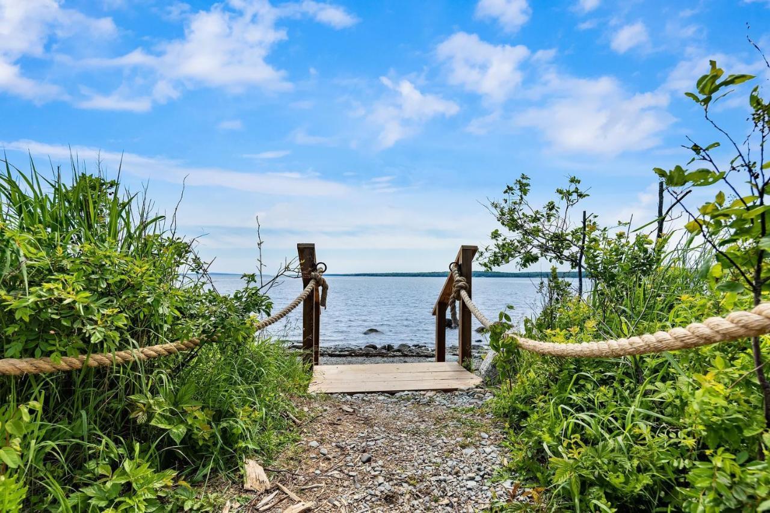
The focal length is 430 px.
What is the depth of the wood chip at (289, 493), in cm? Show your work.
Endpoints: (275, 483), (300, 501)
Physical size ≈ 20.0 cm
Size in pixels = sqrt((300 - 275)^2 + (501 - 483)^2) = 31 px
Depth = focal length * physical size / size in pixels = 430 * 20.0 / 31 = 277.4 cm
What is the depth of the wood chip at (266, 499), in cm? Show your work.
Endpoints: (255, 508), (278, 490)
Physical size ≈ 17.7 cm
Size in pixels = sqrt((278 - 255)^2 + (508 - 490)^2) = 29 px
Depth = focal length * physical size / size in pixels = 430 * 17.7 / 29 = 262.4 cm
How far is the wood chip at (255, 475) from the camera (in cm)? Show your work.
Endpoints: (254, 460), (254, 491)
Physical size ≈ 19.9 cm
Size in pixels = 491 - 460 = 31 px
Depth = focal length * physical size / size in pixels = 430 * 19.9 / 31 = 276.0 cm
